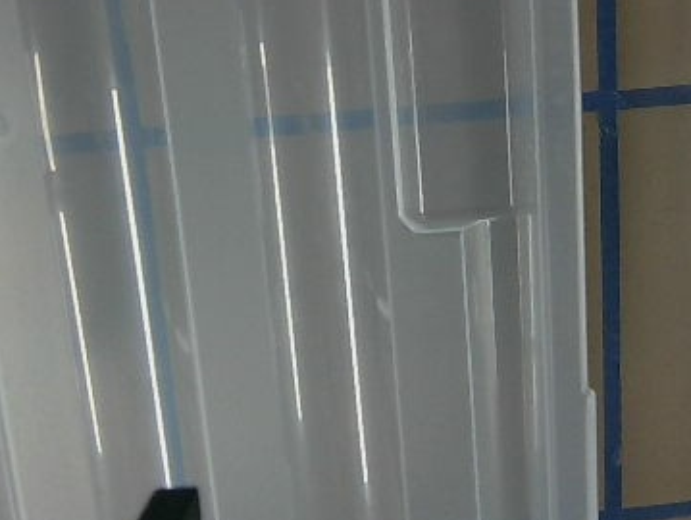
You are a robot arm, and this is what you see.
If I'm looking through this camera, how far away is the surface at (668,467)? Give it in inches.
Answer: I'd say 20.0 in.
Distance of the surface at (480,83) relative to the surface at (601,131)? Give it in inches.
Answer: They're about 3.9 in apart.
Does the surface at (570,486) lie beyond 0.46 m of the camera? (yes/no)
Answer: no
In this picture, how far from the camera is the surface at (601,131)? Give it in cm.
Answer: Maybe 45.1 cm.
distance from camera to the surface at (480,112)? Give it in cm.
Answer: Depth: 38.9 cm.
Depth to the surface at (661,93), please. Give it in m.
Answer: About 0.445 m from the camera.
